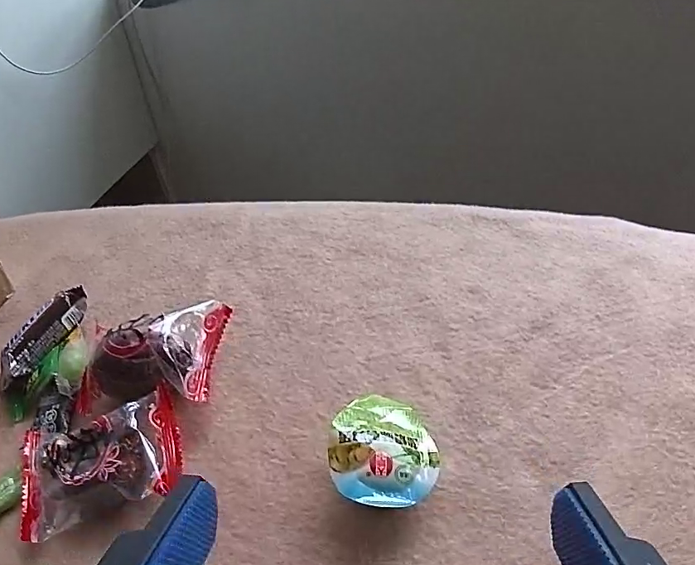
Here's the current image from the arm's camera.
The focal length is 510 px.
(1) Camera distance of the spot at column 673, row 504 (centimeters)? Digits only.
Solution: 15
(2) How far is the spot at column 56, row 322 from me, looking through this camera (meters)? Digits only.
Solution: 0.27
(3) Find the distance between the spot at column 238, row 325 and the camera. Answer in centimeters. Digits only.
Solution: 26
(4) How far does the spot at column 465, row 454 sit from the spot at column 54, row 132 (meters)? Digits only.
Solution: 0.72
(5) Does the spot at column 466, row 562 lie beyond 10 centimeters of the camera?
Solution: yes
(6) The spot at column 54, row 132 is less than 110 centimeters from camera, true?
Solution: yes
